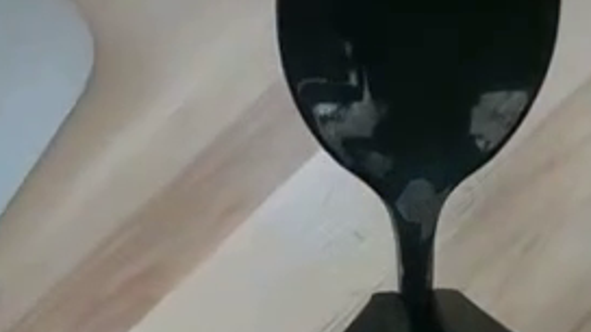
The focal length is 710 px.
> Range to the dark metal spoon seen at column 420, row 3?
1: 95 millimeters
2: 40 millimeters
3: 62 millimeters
1
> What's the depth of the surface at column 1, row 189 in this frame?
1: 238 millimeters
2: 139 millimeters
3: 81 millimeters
1
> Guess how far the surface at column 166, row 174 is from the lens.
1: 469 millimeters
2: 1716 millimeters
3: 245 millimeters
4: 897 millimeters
3
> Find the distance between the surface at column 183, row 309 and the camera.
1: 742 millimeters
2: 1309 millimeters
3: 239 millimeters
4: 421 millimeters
3
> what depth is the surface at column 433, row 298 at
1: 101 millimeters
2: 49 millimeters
1
